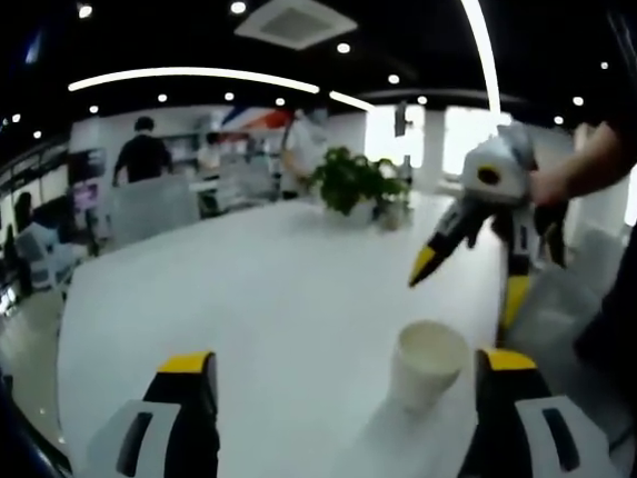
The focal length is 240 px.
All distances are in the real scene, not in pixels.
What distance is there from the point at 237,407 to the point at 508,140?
16.76 inches

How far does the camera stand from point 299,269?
22.97 inches

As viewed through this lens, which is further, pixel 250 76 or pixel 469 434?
pixel 250 76

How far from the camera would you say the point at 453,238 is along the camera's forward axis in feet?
0.761

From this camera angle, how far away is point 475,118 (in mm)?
3747

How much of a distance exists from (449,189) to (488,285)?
2934 millimetres

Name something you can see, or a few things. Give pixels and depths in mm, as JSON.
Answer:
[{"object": "potted plant", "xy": [348, 187], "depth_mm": 834}, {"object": "white table", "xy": [271, 301], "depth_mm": 451}, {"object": "white paper cup", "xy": [426, 364], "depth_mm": 180}]

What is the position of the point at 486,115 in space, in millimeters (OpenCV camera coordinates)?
(3431, -2721, 3559)

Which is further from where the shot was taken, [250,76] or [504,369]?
[250,76]

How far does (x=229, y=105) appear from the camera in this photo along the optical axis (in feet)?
14.491

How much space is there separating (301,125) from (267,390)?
1.624m

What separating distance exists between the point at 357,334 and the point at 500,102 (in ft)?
18.414

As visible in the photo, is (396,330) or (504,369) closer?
(504,369)

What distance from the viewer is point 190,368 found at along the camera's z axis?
79 millimetres

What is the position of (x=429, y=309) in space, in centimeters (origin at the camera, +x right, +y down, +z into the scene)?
(21.2, 13.4, 40.4)

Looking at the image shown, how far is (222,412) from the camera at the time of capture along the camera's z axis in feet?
0.704

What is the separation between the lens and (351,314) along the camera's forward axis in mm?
411

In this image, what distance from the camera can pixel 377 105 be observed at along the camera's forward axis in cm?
507.8
